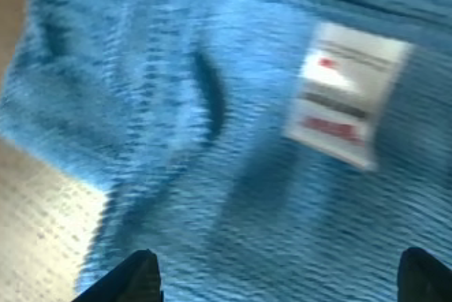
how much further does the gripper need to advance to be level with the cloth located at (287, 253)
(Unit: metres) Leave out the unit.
0.027
